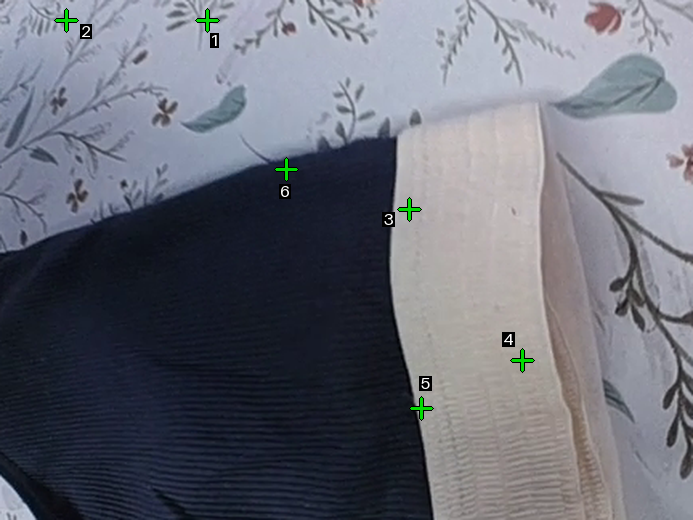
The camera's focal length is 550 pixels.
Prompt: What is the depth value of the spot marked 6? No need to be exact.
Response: 16 cm

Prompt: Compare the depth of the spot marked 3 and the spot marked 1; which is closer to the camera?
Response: the spot marked 3

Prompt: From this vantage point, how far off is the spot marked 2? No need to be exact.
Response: 25 cm

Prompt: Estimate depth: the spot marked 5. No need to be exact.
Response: 13 cm

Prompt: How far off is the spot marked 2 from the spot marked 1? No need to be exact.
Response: 12 cm

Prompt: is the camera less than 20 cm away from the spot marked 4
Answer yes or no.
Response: yes

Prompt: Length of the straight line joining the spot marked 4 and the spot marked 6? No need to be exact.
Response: 8 cm

